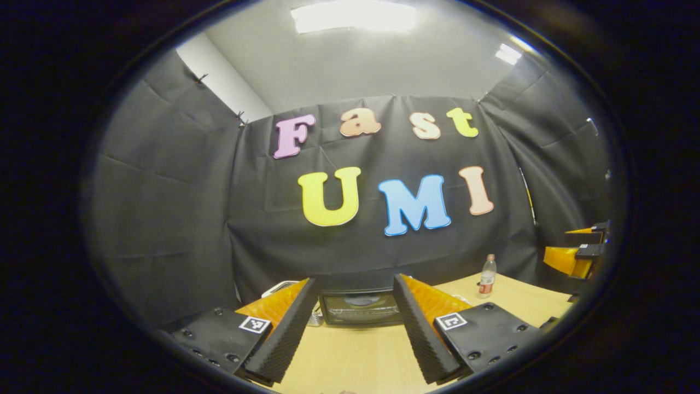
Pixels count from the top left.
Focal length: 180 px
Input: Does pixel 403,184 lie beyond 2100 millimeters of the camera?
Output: No
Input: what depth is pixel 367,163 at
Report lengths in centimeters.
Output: 98.5
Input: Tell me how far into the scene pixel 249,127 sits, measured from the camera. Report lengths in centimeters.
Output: 114.1
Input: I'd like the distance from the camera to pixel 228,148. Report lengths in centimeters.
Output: 98.4
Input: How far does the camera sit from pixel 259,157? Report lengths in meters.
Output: 1.041
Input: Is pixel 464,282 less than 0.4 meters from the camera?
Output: No
